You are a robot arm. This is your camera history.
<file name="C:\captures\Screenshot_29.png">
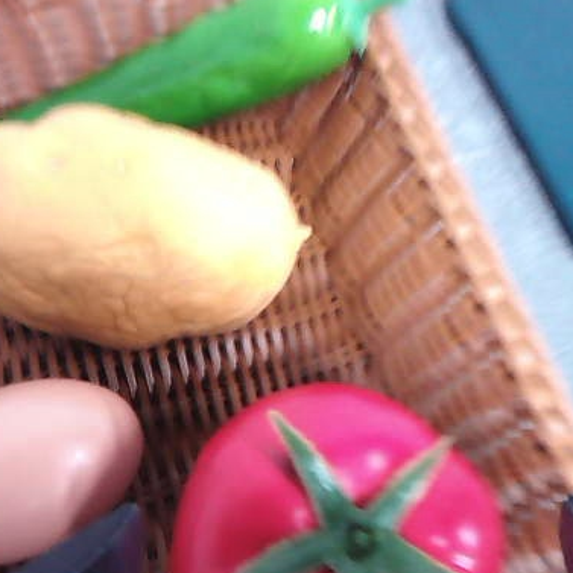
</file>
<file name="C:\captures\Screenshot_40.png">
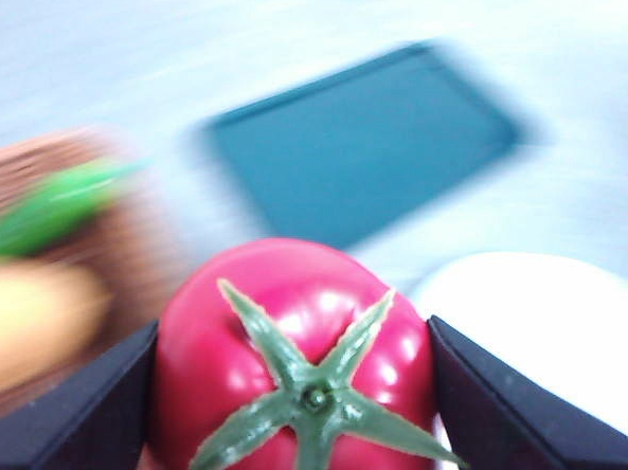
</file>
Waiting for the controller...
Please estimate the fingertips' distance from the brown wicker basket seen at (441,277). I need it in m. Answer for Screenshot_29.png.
0.097 meters.
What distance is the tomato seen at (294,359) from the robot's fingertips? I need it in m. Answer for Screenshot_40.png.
It's 0.026 meters.
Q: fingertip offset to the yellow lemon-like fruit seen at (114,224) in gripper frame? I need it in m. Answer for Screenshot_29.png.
I'd say 0.063 meters to the left, 0.040 meters up and 0.073 meters forward.
